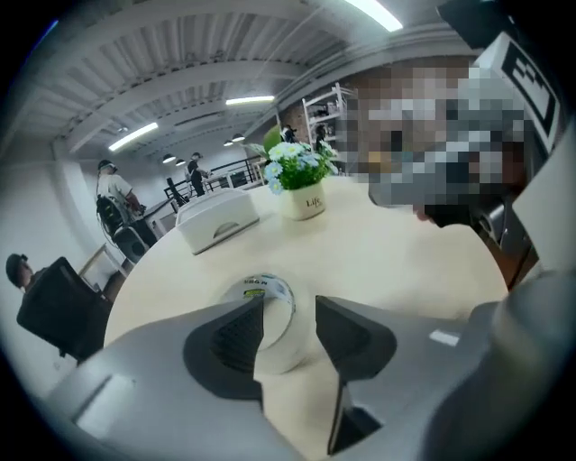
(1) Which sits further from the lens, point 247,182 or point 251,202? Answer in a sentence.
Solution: Seen from the camera, of point 251,202 and point 247,182 the further one is point 247,182.
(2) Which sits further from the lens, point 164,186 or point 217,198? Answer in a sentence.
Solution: Seen from the camera, of point 217,198 and point 164,186 the further one is point 164,186.
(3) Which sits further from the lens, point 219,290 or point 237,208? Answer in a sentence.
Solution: Seen from the camera, of point 237,208 and point 219,290 the further one is point 237,208.
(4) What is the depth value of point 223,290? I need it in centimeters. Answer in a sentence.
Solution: The camera is separated from point 223,290 by 19.2 cm.
